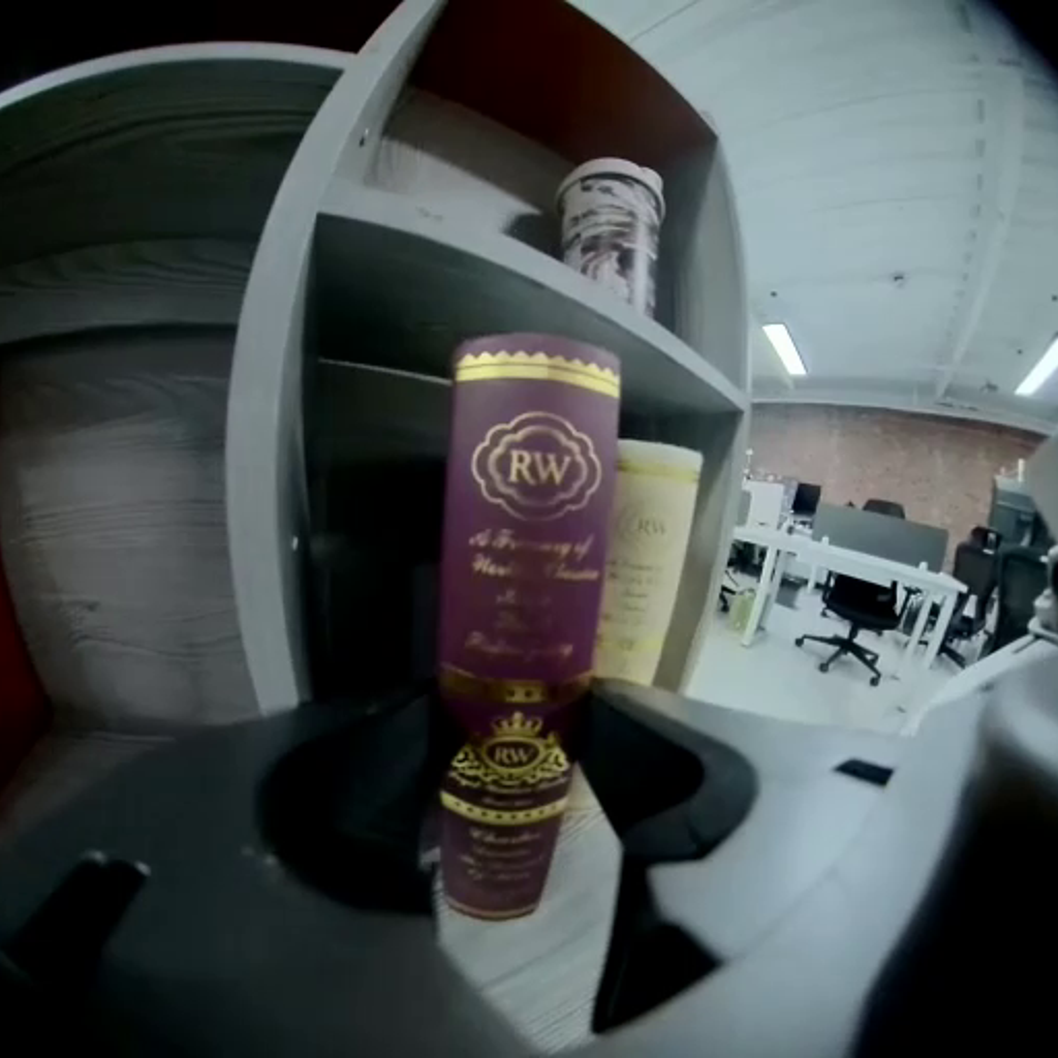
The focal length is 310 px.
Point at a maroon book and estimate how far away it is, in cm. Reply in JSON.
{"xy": [536, 414], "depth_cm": 7.2}
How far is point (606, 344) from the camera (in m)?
0.122
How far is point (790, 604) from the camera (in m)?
2.469
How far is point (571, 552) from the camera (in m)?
0.077
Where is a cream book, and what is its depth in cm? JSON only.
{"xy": [654, 476], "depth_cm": 12.1}
